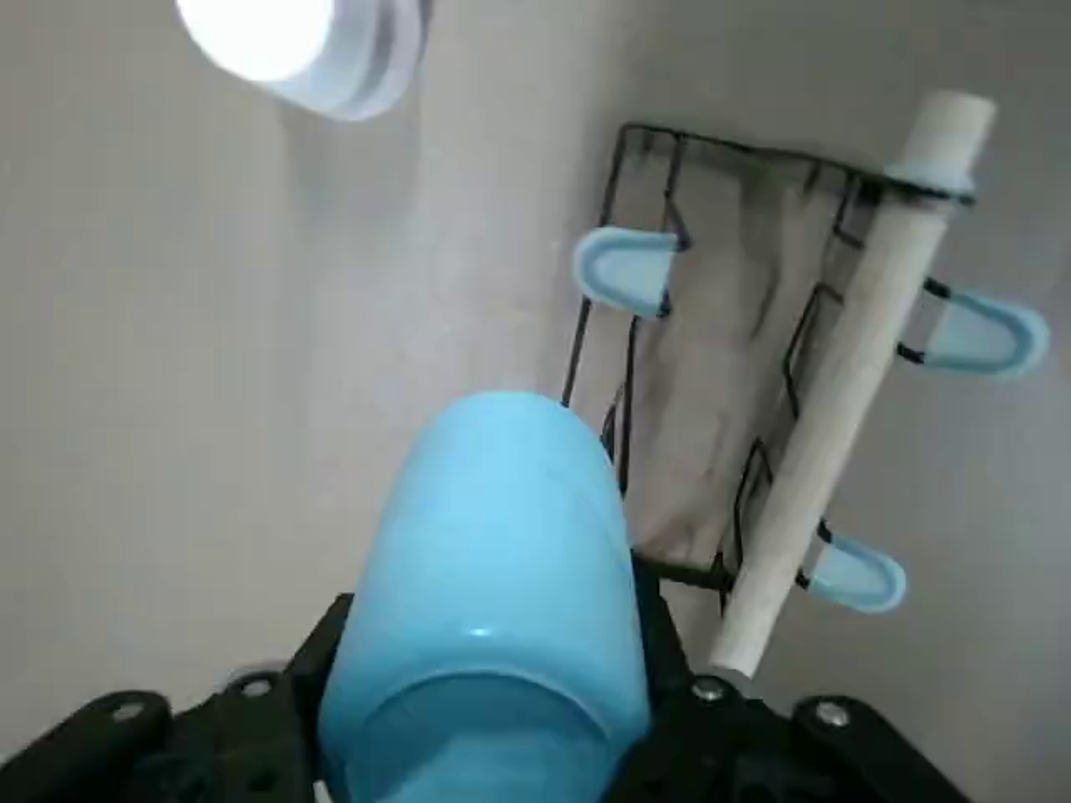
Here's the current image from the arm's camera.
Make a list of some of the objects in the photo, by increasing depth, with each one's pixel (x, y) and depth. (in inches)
- wooden rolling pin: [949, 132]; 5.1 in
- white cup: [337, 59]; 9.3 in
- black wire rack: [860, 191]; 11.5 in

